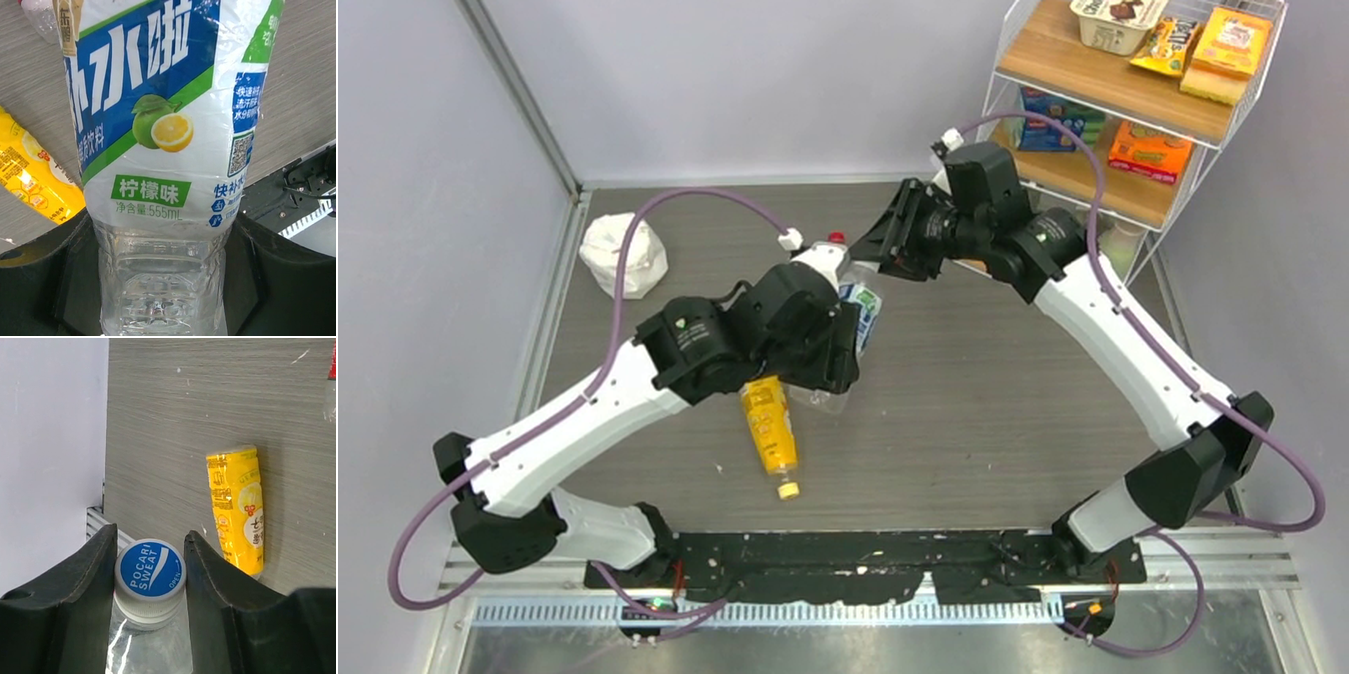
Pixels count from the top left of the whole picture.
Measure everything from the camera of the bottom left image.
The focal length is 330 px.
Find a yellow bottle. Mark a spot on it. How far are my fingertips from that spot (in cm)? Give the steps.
Where the fingertips would meet: pixel (150, 535), depth ≈ 14.9 cm
Yellow bottle: pixel (239, 509), depth ≈ 42.2 cm
Forward = object depth - fingertip depth = 42.2 - 14.9 = 27.3 cm
Right of the fingertips ≈ 11.0 cm
Down from the fingertips ≈ -0.1 cm
Straight-line distance = √(forward² + right² + down²) = √(27.3² + 11.0² + (-0.1)²) = 29.4 cm
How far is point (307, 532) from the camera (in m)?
0.42
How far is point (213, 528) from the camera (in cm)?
54.0
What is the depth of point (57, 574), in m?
0.09
